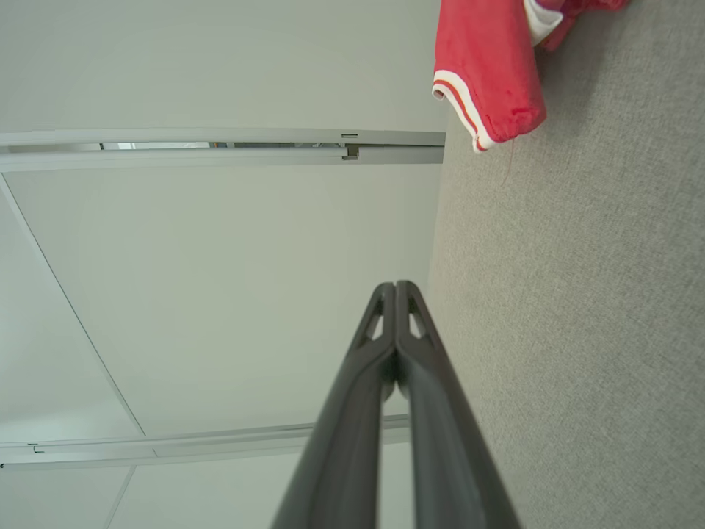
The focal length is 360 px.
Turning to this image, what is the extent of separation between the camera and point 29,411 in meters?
1.10

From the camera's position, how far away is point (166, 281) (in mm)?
919

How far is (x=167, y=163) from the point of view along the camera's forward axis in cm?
77.5

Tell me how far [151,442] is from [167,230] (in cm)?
76.9

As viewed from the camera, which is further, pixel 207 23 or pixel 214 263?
pixel 214 263

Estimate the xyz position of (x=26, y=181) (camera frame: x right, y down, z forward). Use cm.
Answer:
(-66.5, -17.0, 77.0)

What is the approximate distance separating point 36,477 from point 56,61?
124.1 centimetres

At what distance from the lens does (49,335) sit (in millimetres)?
965

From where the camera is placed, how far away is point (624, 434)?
175 millimetres

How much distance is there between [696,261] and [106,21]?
0.89 meters

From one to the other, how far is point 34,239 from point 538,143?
1.02m

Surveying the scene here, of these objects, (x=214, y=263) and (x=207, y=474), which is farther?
(x=207, y=474)

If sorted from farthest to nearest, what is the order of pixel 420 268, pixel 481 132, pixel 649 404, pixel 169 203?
pixel 420 268 > pixel 169 203 > pixel 481 132 > pixel 649 404

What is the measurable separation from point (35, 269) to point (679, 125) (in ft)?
3.72

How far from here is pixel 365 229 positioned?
34.94 inches

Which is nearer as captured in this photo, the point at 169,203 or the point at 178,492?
the point at 169,203

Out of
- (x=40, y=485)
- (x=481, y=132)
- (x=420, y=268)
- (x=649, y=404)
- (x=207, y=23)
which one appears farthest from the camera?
(x=40, y=485)

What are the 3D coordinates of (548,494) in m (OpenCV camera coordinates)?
(0.137, 0.161, 0.239)

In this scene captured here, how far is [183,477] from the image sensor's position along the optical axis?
1157 millimetres

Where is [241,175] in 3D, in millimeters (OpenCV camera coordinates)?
(-238, -192, 810)

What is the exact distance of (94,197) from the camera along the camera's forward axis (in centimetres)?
80.0

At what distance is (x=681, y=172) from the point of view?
0.14 m

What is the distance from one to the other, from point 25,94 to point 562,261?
95.7cm
